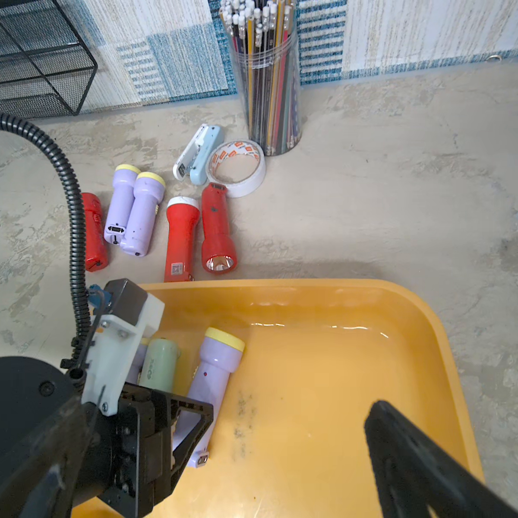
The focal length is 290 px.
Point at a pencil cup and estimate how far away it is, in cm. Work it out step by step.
Position in the image: (267, 76)
Edges: (235, 78), (299, 75)
Span in pixels = sqrt((299 - 235)^2 + (78 - 75)^2) = 64 px
Actual span: about 8.2 cm
Depth = focal length * actual span / span in pixels = 290 * 8.2 / 64 = 37.2 cm
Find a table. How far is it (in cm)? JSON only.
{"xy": [401, 179], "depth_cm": 38.6}
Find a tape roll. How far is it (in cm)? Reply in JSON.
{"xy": [237, 168], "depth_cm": 46.9}
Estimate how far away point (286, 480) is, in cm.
27.9
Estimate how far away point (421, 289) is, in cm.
32.3
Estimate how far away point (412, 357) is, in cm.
28.2
